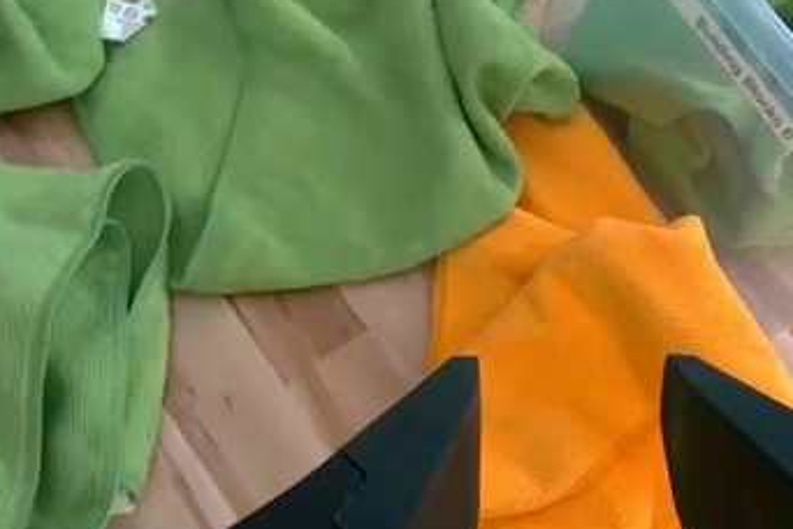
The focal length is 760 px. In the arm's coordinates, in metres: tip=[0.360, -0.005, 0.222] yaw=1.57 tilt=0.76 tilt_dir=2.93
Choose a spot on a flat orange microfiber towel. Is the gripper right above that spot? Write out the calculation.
Flat orange microfiber towel: pixel (601, 409)
Going straight down, the gripper lands at: (428, 500)
Offset right in the image ≈ 0.074 m
Offset up in the image ≈ 0.039 m
Image right, in the arm's axes = (cos(yaw), sin(yaw)) = (cos(1.57), sin(1.57)) = (0.001, 1.000)
Image up, in the arm's axes = (-sin(yaw), cos(yaw)) = (-1.000, 0.001)
Move = offset right × image right + offset up × image up = 0.074 × (0.001, 1.000) + 0.039 × (-1.000, 0.001) = (-0.039, 0.074) m
Target = tip + move = (0.360, -0.005) + (-0.039, 0.074) = (0.321, 0.069) m
Length of the move = √((-0.039)² + 0.074²) = 0.084 m
Lined up (within 0.02 m)? 0.084 ≥ 0.02, so no
